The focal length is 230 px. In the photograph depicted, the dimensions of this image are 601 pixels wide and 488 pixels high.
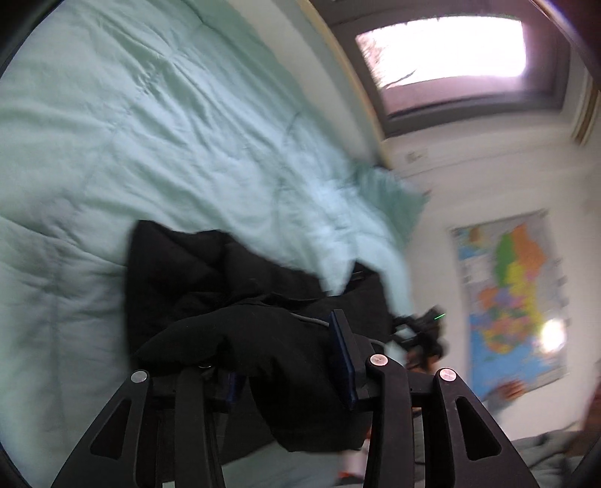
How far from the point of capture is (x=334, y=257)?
0.63m

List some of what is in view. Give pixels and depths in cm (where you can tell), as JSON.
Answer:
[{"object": "pale mint quilt", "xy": [132, 124], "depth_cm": 20.8}, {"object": "window", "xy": [447, 56]}, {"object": "coloured map", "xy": [515, 300]}, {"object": "black padded jacket", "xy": [210, 270]}]

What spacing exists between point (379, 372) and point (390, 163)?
3.588ft

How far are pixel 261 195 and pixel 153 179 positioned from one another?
0.25 m

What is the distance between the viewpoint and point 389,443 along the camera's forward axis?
4.3 centimetres

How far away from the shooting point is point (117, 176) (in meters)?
0.20

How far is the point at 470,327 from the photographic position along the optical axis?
859 millimetres

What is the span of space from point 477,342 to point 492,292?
0.26 metres

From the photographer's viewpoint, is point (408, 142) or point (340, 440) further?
point (408, 142)

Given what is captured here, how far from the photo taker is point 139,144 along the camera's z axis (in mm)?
223

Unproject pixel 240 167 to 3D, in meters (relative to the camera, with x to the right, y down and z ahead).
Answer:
(-0.111, -0.167, 0.414)

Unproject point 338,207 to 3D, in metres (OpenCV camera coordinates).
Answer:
(0.130, -0.154, 0.739)

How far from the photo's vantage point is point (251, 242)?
1.383 feet

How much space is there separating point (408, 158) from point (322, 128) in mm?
494

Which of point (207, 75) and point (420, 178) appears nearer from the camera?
point (207, 75)

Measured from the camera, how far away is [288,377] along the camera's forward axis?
83 millimetres

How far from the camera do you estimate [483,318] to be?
0.83m

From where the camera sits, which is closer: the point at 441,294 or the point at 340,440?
the point at 340,440
